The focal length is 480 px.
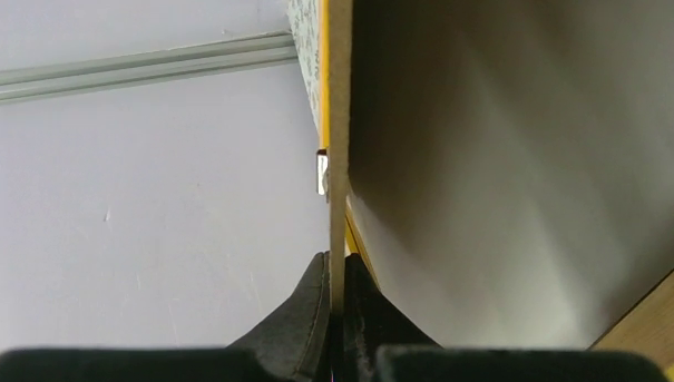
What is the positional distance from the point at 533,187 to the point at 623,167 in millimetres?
49

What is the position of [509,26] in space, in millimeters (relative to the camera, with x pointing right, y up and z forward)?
(65, 62, 183)

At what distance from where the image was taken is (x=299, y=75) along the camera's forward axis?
695 mm

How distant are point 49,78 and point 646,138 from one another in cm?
68.6

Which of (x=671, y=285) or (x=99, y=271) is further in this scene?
(x=99, y=271)

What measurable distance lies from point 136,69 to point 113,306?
310mm

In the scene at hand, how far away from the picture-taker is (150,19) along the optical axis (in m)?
0.59

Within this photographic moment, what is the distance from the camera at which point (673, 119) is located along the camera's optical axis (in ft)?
0.39

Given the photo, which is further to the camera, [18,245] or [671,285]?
[18,245]

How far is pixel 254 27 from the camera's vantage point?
25.92 inches

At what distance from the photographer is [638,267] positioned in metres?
0.14

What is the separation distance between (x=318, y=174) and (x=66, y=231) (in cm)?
31.4

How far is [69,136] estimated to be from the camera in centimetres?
62.2

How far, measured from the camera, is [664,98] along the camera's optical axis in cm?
12.0

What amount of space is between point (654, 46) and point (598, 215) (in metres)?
0.05

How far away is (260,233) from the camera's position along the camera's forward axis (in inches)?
24.10

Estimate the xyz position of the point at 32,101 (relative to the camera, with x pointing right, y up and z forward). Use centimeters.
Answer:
(-39.7, 11.6, 63.1)

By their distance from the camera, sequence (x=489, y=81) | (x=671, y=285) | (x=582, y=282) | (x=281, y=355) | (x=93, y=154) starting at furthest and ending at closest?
(x=93, y=154), (x=489, y=81), (x=582, y=282), (x=671, y=285), (x=281, y=355)

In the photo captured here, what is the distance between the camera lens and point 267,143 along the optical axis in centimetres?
65.4

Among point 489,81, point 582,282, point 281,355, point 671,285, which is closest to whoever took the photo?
point 281,355

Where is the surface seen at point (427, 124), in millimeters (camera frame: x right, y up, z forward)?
(51, 38, 276)

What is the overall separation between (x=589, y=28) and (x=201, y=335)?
1.737ft

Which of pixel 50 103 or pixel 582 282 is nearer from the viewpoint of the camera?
pixel 582 282
